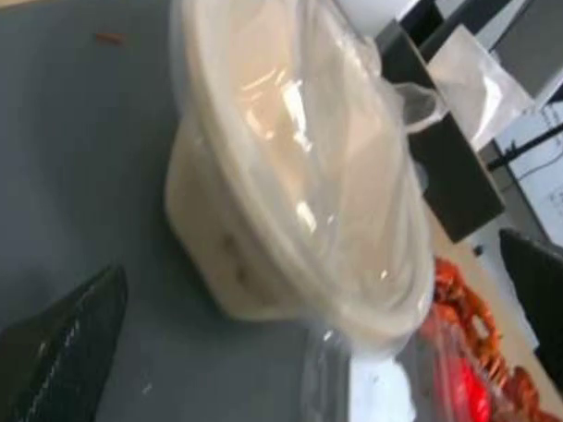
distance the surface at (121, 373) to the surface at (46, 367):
6.6 centimeters.
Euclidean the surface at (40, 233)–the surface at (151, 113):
8.6 centimeters.
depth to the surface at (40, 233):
14.3 centimeters.
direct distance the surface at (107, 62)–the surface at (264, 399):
13.7 centimeters.
